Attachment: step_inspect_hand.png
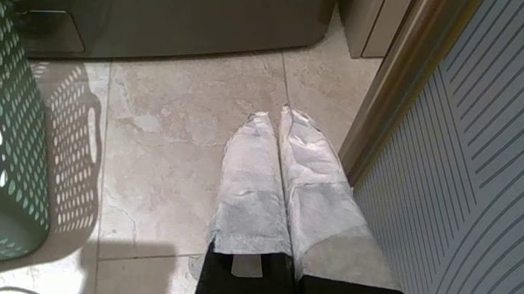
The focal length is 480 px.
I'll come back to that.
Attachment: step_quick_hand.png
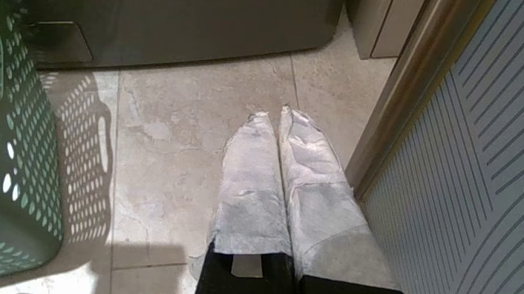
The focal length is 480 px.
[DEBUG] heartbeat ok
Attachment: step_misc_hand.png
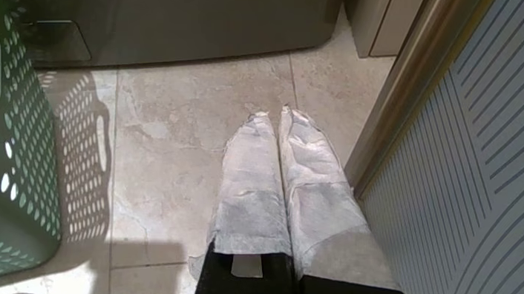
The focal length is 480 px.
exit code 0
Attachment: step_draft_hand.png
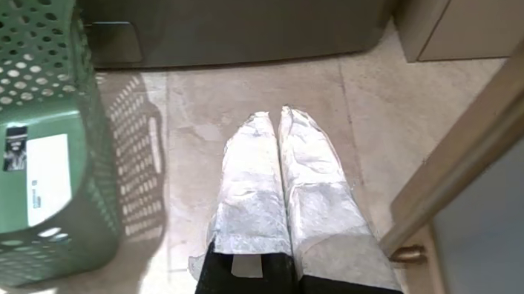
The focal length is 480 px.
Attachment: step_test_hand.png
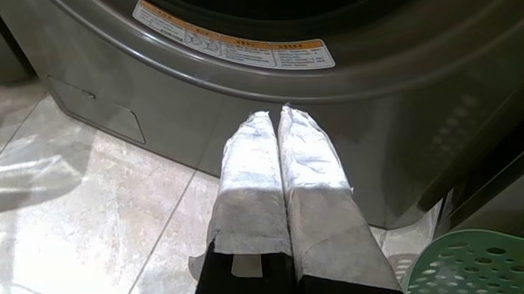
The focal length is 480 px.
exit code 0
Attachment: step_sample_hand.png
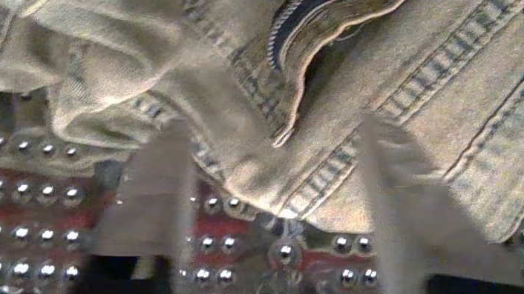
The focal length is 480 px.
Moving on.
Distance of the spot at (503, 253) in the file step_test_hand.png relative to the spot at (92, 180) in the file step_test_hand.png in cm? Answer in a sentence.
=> Measured point to point, the spot at (92, 180) in the file step_test_hand.png and the spot at (503, 253) in the file step_test_hand.png are 63.0 cm apart.
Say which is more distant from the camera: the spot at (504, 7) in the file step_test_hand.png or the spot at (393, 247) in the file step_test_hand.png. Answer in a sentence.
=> Of the two, the spot at (504, 7) in the file step_test_hand.png and the spot at (393, 247) in the file step_test_hand.png, the farther is the spot at (393, 247) in the file step_test_hand.png.
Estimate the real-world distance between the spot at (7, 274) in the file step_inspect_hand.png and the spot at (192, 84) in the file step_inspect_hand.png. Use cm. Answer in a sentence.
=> The 3D distance between the spot at (7, 274) in the file step_inspect_hand.png and the spot at (192, 84) in the file step_inspect_hand.png comes to 44.7 cm.
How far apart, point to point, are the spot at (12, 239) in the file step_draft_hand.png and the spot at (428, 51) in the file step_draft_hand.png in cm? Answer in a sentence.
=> The estimated distance from the spot at (428, 51) in the file step_draft_hand.png to the spot at (12, 239) in the file step_draft_hand.png is 76.4 cm.
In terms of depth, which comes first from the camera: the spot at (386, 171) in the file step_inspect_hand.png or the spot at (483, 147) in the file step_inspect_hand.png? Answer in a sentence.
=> For the spot at (386, 171) in the file step_inspect_hand.png versus the spot at (483, 147) in the file step_inspect_hand.png, closer to the camera is the spot at (483, 147) in the file step_inspect_hand.png.
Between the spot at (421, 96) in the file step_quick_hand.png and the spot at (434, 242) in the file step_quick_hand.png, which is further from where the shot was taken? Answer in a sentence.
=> Of the spot at (434, 242) in the file step_quick_hand.png and the spot at (421, 96) in the file step_quick_hand.png, the camera is farther from the spot at (434, 242) in the file step_quick_hand.png.
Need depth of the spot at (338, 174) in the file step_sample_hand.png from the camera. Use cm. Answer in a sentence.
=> The estimated depth of the spot at (338, 174) in the file step_sample_hand.png from the camera is 18.8 cm.
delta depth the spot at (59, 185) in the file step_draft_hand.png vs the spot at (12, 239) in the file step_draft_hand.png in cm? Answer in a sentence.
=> How much farther the spot at (59, 185) in the file step_draft_hand.png is than the spot at (12, 239) in the file step_draft_hand.png from the camera: 31.2 cm.
